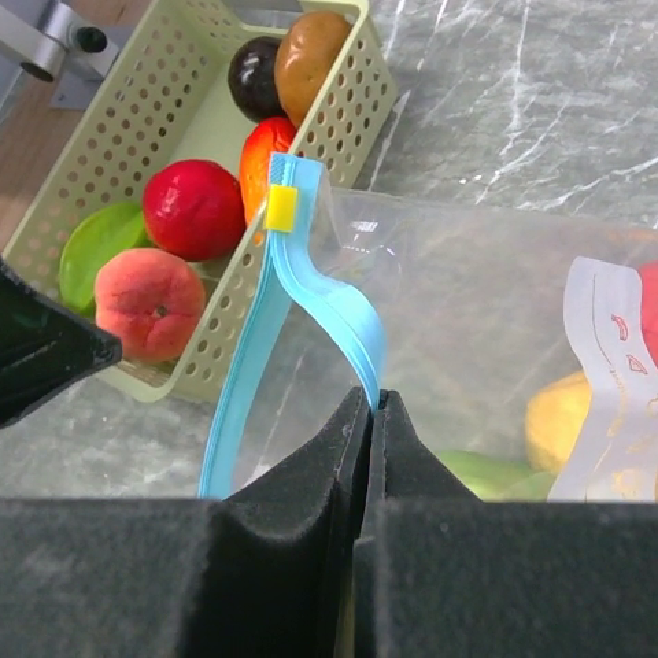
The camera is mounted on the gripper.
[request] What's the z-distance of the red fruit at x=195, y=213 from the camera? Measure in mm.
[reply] 411 mm
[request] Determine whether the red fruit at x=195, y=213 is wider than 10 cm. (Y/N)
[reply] N
